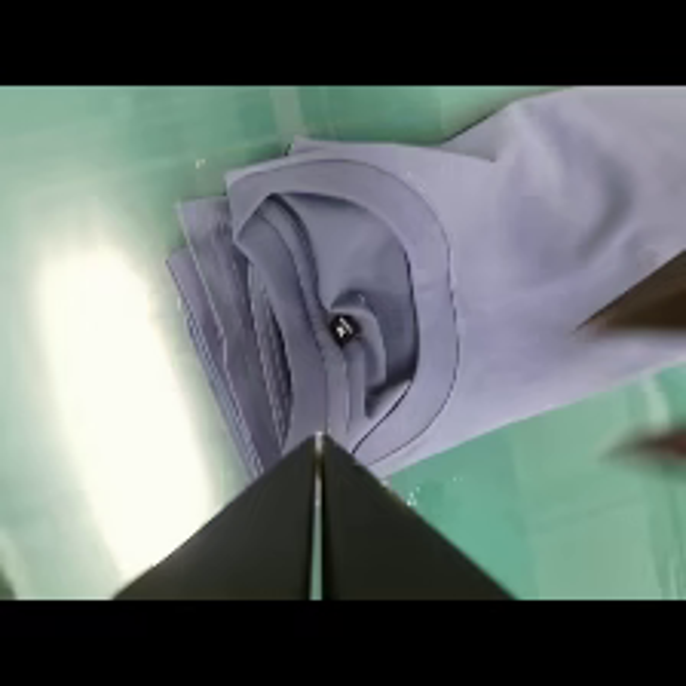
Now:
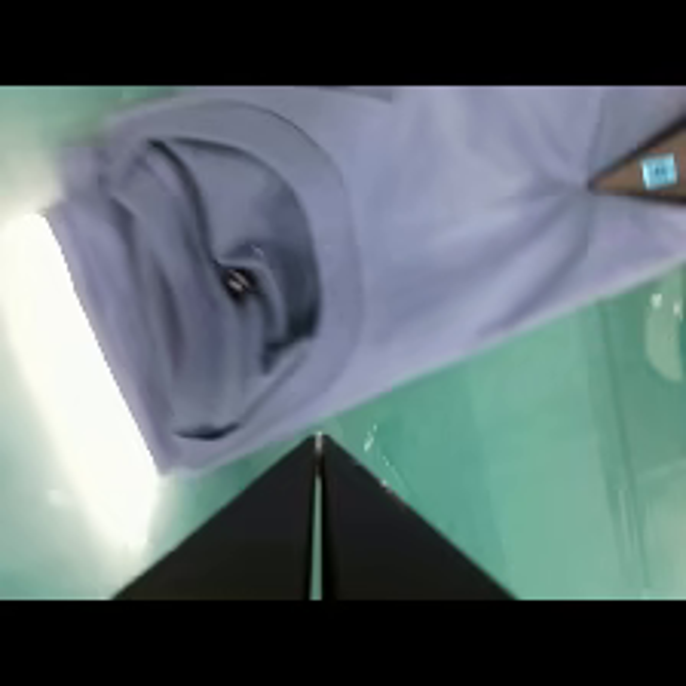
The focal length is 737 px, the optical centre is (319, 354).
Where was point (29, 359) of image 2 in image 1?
[94, 406]
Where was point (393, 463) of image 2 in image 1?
[439, 520]
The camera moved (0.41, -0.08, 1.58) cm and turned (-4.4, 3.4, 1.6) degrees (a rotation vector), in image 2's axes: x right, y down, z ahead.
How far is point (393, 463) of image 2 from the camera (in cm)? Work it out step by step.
Match in image 1: (439, 520)
Lens distortion: small
Without the rotation = (439, 520) rotated by (4.4, -3.4, -1.6) degrees = (397, 458)
Parallax in y = 458 - 463 = -5 px, too small to triangulate
Depth ≈ 44.4 cm
